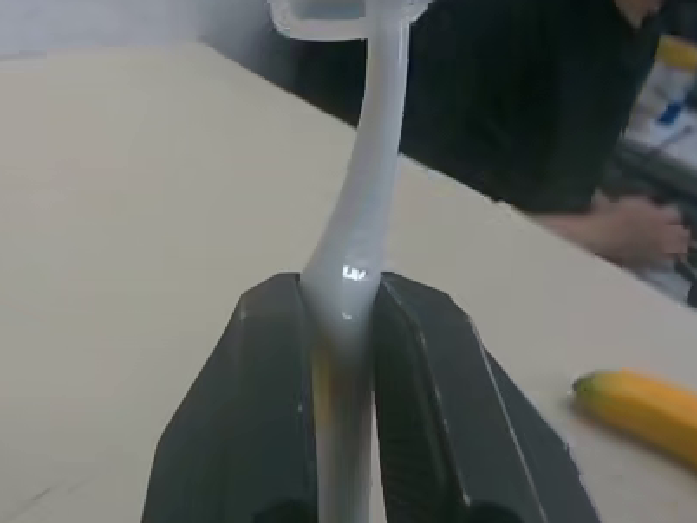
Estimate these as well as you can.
Question: How far does the camera sit from the black shirt at (524, 64)? Measure in cm. Roughly is fine. Just the number.
Answer: 90

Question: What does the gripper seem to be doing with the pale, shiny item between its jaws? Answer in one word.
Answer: Holding

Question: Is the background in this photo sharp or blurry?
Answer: The background is blurry, including the person behind the table.

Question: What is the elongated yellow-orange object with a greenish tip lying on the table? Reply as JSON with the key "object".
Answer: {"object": "banana"}

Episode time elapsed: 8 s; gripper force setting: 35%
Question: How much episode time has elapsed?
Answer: The elapsed episode time is 8 seconds.

Question: how far between the spot at pixel (325, 253) and the black shirt at (524, 64)
Measure in cm. Roughly is fine. Just the number.
Answer: 87

